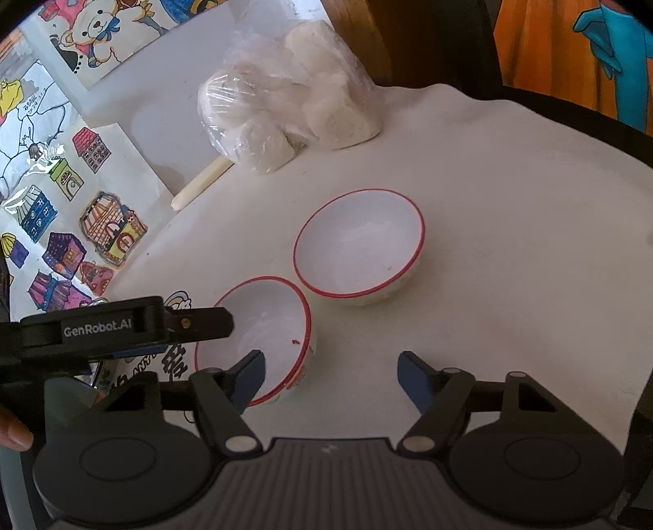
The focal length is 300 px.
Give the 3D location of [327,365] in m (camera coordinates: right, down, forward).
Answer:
(-0.001, 0.053, 0.192)

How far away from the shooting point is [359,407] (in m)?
0.17

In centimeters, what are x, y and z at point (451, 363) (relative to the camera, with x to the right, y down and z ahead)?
(7.0, 4.6, 16.0)

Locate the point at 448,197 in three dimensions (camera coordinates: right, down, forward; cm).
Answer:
(9.6, -7.0, 22.6)

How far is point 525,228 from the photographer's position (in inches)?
7.21

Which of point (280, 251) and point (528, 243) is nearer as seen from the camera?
point (528, 243)

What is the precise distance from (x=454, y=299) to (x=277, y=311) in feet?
0.39

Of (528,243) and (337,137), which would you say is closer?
(528,243)

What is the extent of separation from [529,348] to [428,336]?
64mm

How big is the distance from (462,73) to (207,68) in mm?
494

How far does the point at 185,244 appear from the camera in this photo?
345mm

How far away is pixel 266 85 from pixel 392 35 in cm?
23.8

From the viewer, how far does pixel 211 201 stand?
369 millimetres

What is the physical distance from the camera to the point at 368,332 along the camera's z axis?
0.633ft

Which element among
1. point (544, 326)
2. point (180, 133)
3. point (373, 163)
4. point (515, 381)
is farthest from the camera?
point (180, 133)

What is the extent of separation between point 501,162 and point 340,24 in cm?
33.6

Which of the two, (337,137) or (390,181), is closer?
(390,181)

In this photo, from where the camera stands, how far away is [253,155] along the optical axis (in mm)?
333

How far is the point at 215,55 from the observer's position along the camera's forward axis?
323 millimetres

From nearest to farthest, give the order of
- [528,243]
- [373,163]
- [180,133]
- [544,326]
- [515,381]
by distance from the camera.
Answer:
[515,381], [544,326], [528,243], [373,163], [180,133]

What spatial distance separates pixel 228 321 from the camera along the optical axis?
0.16 m

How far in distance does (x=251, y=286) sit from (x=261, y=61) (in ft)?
0.79

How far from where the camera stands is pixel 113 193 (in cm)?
32.5
